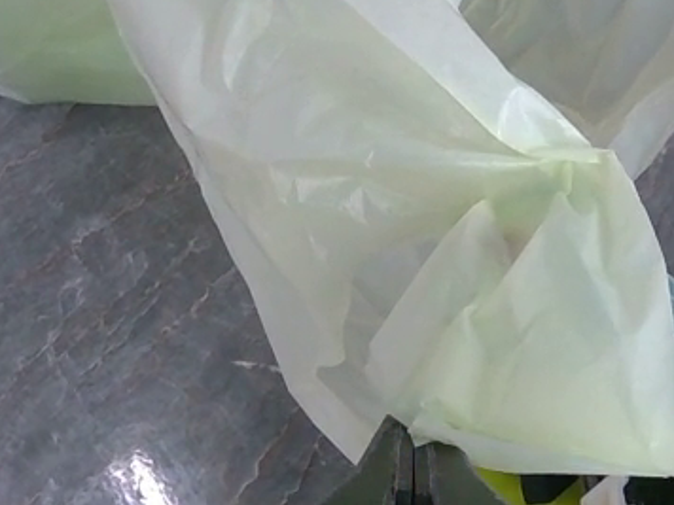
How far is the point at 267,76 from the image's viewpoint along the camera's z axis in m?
0.170

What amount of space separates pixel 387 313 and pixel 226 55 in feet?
0.221

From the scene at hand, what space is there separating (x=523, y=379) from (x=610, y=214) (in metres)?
0.036

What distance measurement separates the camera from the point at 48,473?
1.199 feet

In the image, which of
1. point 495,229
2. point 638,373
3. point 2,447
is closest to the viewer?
point 638,373

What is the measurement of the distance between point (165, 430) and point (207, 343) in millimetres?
48

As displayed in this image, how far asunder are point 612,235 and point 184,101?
101 millimetres

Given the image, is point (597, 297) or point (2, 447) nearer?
point (597, 297)

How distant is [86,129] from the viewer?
0.391 m

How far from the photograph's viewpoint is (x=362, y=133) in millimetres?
162

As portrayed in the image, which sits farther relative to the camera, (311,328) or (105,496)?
(105,496)

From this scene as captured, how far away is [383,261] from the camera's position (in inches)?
6.38

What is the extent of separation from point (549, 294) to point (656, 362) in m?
0.022

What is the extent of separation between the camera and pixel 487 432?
0.393 ft

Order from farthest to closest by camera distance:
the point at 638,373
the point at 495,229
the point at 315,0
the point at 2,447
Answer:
the point at 2,447
the point at 315,0
the point at 495,229
the point at 638,373

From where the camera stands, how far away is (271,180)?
17.1cm

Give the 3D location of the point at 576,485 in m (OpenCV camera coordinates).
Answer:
(0.077, 0.075, 0.227)

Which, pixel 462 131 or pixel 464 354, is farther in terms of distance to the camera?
pixel 462 131

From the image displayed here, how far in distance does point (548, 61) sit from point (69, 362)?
299 millimetres

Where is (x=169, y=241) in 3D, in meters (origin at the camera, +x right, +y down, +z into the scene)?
(-0.083, -0.005, 0.389)

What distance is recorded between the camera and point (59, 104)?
1.282ft

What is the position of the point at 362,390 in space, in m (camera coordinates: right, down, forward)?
(0.006, 0.030, 0.160)

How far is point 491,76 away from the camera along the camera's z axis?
151mm
